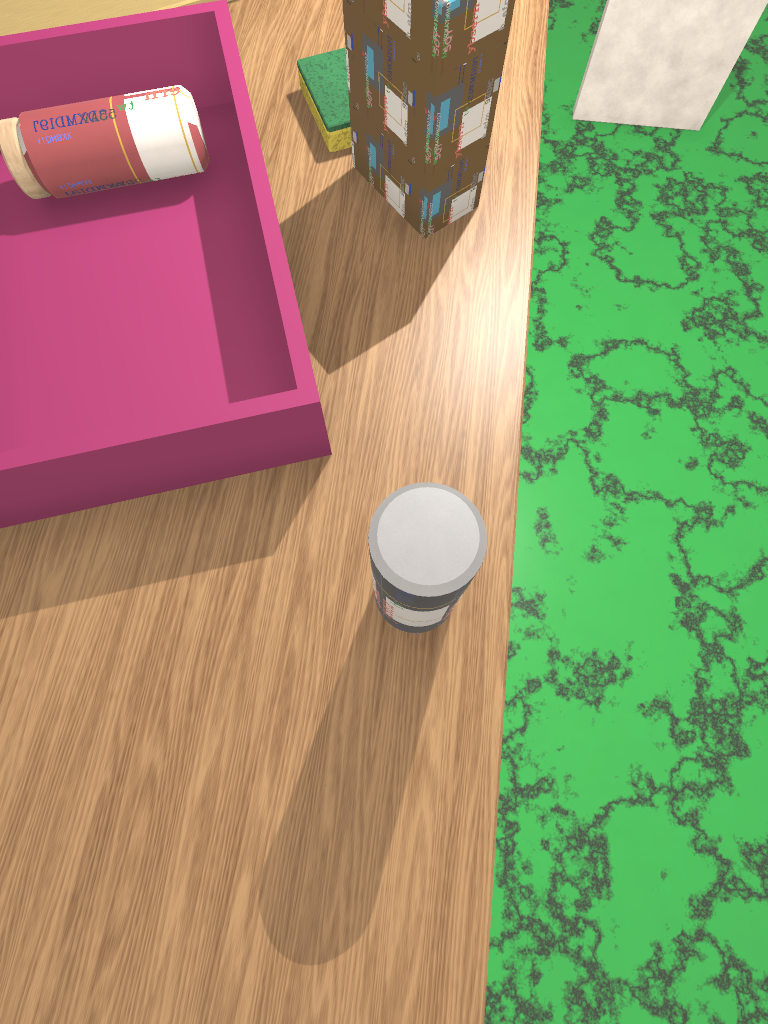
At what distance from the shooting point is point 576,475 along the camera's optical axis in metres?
1.23

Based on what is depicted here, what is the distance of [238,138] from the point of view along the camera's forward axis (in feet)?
1.67

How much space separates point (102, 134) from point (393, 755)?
50.0cm

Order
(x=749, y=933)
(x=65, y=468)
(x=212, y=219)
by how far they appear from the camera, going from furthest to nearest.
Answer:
1. (x=749, y=933)
2. (x=212, y=219)
3. (x=65, y=468)

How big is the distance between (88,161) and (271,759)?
46.6 cm

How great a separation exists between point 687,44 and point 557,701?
1559 mm

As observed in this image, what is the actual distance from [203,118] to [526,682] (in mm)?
991

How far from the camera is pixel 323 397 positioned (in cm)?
42.5

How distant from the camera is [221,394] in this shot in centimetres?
42.4

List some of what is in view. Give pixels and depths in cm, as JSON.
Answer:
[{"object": "jar", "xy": [104, 143], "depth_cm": 44.1}]

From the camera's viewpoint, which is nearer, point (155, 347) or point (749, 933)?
point (155, 347)

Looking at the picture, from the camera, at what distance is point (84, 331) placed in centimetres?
44.3

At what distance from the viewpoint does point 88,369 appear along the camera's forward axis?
431mm

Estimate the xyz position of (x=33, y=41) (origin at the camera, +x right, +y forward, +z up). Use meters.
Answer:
(-0.275, 0.447, 0.369)

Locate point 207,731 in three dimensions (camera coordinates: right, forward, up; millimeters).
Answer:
(-108, 350, -135)

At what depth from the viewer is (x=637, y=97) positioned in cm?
149.3

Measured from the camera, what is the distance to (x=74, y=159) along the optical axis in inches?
17.47

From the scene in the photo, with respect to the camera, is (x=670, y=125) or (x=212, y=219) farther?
(x=670, y=125)
